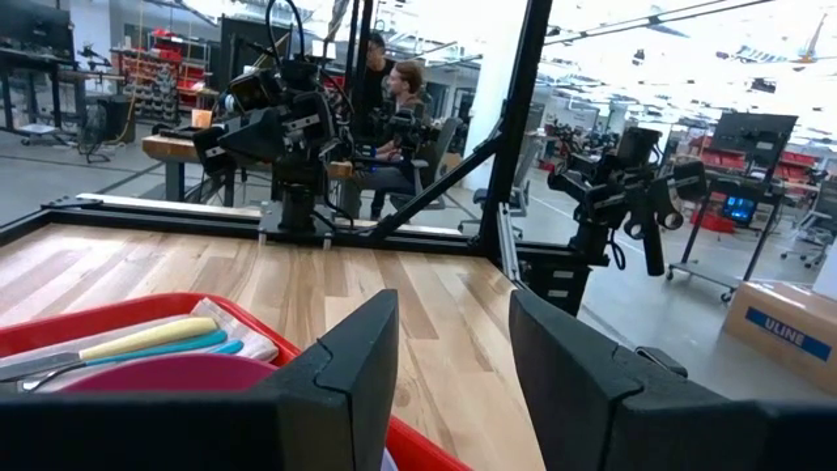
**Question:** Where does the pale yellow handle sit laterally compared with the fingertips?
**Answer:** 10 inches left, approximately.

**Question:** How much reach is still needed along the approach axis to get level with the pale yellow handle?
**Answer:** It's 10 inches.

